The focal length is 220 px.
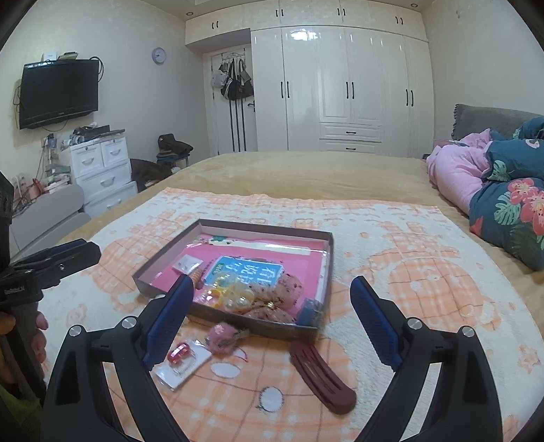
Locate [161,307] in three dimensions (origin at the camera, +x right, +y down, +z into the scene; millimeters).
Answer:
(-48, 38, 80)

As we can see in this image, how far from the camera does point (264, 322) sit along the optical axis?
233mm

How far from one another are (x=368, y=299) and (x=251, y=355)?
7.76 inches

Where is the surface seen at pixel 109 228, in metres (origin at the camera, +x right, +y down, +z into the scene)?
(-0.495, 0.023, 0.521)

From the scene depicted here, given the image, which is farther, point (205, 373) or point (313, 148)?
point (313, 148)

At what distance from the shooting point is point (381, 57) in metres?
1.824

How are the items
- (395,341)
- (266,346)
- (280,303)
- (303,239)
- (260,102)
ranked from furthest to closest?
(260,102) → (303,239) → (280,303) → (266,346) → (395,341)

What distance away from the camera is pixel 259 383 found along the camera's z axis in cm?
18.7

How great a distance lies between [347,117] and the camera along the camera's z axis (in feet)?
7.565

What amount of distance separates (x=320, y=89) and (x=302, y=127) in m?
0.553

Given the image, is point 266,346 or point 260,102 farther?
point 260,102

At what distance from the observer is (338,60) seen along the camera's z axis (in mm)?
1998

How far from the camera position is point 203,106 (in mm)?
3036

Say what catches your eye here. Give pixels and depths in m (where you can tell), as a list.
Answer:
- orange-and-white blanket [414,263]: 0.344 m
- dark red hair clip [321,375]: 0.186 m
- shallow brown box [224,321]: 0.258 m
- wall television [58,91]

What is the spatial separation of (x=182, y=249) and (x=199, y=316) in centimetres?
19.6

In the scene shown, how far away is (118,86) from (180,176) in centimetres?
154.7

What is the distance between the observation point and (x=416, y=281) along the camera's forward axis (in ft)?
0.989

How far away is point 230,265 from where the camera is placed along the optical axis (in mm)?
384
